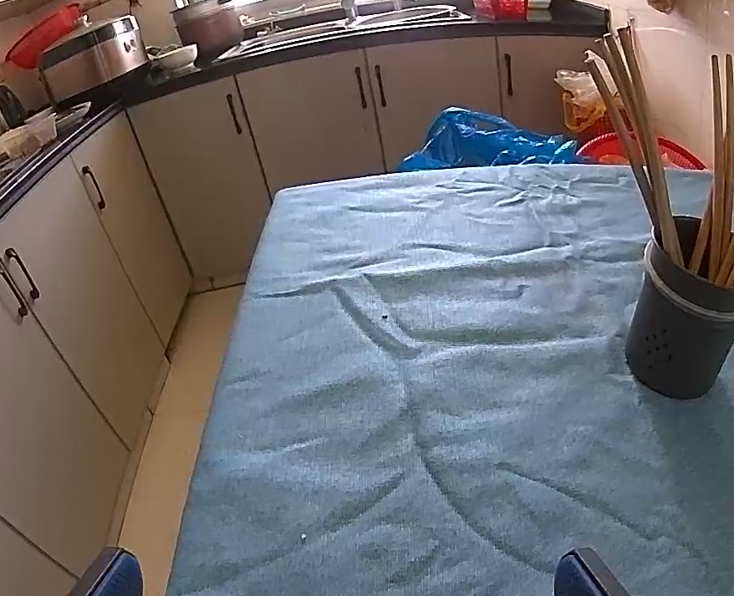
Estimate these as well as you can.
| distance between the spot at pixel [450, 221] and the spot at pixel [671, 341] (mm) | 272 |
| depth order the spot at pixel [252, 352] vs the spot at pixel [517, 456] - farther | spot at pixel [252, 352] |
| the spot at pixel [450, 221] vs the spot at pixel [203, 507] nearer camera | spot at pixel [203, 507] |
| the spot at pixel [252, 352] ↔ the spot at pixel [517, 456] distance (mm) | 214 |
